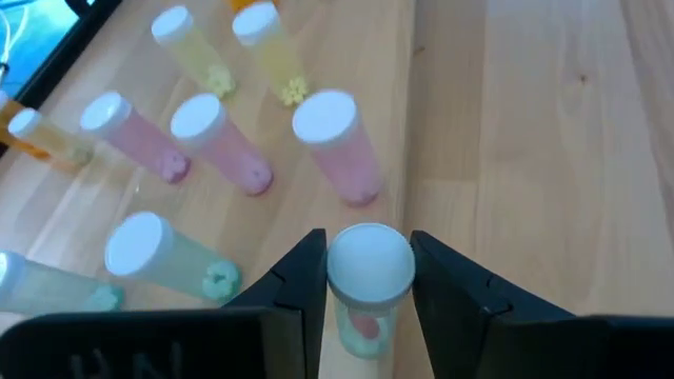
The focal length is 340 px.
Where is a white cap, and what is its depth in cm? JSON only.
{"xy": [371, 256], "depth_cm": 10.2}
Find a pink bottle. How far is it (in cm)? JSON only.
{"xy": [329, 127], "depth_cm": 13.3}
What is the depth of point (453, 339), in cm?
7.7
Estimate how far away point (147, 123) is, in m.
0.211
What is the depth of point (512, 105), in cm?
23.9
